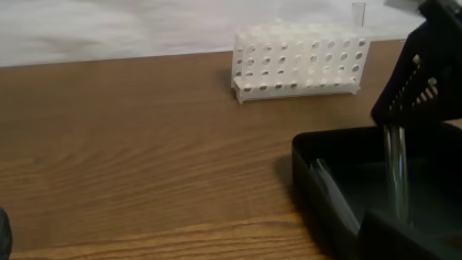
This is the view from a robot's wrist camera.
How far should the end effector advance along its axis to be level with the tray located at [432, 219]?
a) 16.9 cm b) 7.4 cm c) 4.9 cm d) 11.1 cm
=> a
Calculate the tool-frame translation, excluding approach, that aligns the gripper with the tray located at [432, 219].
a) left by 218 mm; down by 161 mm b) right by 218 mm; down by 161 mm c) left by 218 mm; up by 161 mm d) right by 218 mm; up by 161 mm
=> b
